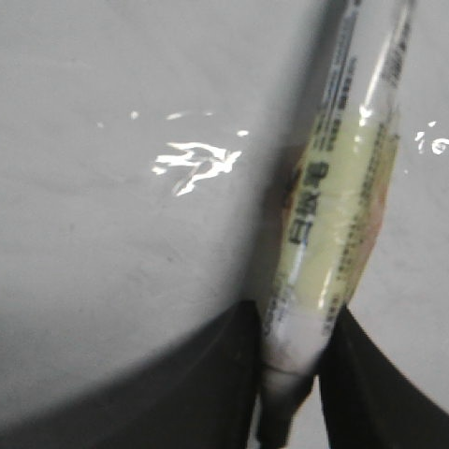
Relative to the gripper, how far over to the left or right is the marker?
right by 0.9 cm
